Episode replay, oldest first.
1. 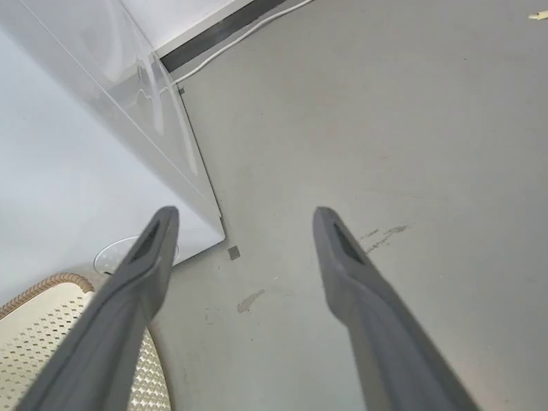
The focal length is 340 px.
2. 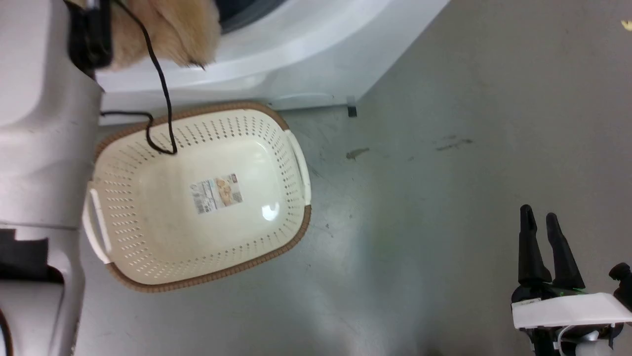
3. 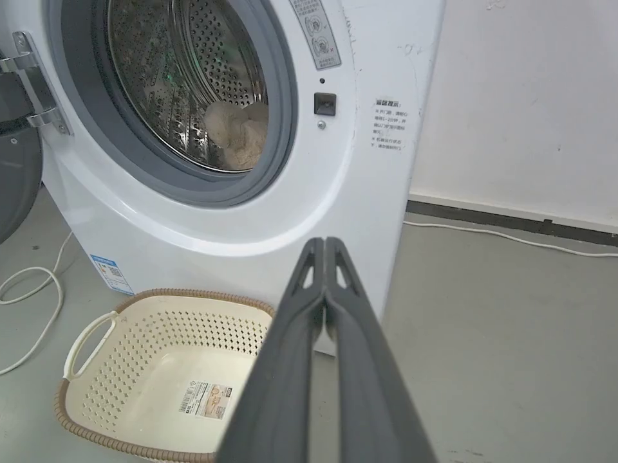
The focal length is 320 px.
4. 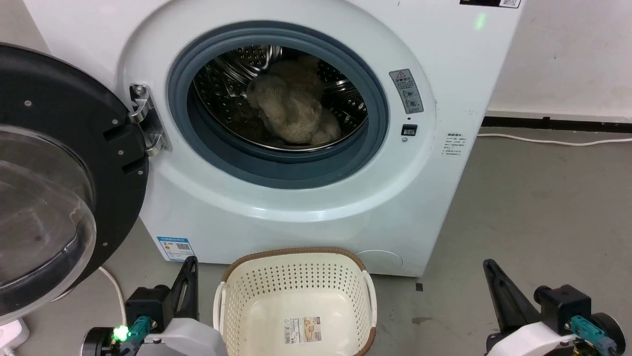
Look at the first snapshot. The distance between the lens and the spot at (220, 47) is 80 centimetres.
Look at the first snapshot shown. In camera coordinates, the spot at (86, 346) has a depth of 6 centimetres.
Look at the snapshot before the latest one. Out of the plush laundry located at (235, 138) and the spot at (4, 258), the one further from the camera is the spot at (4, 258).
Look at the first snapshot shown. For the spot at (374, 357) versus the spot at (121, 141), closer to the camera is the spot at (374, 357).
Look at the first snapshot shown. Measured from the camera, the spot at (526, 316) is 38 centimetres away.
